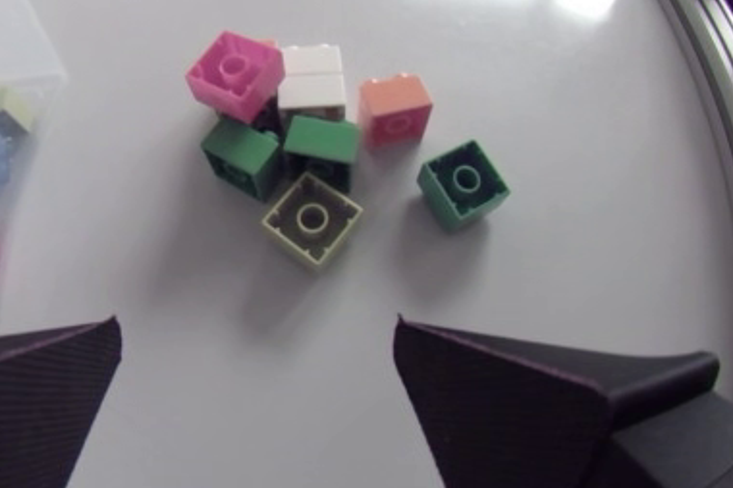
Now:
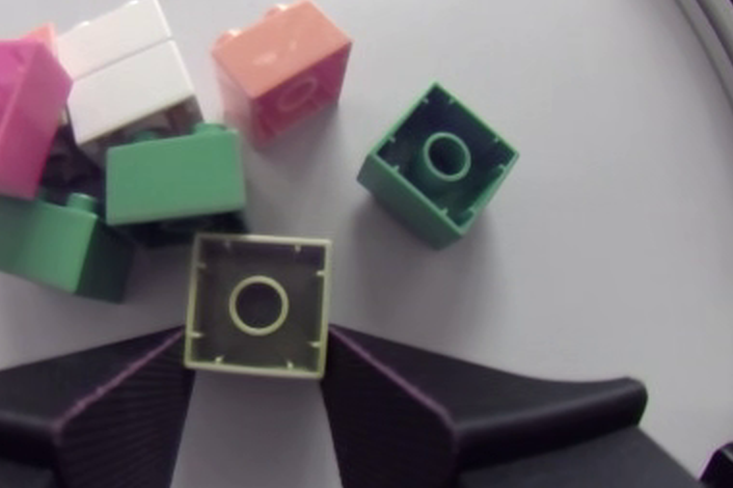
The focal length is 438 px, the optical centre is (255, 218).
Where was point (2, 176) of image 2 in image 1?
[243, 106]
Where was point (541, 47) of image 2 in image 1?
[568, 145]
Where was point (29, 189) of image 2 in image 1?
[249, 119]
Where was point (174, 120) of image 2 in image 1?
[329, 113]
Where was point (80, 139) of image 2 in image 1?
[280, 106]
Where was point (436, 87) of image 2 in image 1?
[473, 142]
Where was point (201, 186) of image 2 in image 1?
[335, 147]
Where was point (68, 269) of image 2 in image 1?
[255, 163]
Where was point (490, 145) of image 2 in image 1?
[494, 181]
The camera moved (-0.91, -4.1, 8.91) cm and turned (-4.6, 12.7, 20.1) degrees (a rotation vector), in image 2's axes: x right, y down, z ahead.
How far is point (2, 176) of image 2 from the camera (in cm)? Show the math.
Same point in image 1: (243, 106)
Lens distortion: too large to triangulate
Depth by eye ≈ 8.1 cm
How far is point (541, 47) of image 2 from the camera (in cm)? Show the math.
Same point in image 1: (568, 145)
Lens distortion: too large to triangulate
Depth by eye ≈ 13.6 cm
